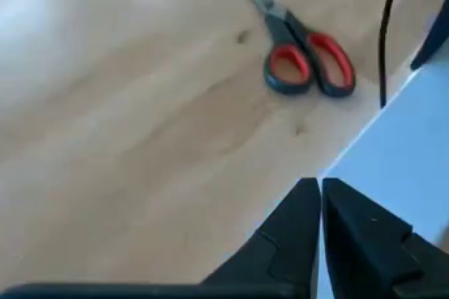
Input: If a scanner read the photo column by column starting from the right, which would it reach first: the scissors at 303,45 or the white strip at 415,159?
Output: the white strip
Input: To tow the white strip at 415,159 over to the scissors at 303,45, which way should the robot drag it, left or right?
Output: left
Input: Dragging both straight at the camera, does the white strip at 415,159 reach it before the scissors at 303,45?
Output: yes
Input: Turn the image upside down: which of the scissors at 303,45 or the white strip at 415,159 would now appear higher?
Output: the white strip
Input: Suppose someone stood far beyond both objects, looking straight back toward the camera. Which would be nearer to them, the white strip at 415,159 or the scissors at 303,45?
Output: the scissors
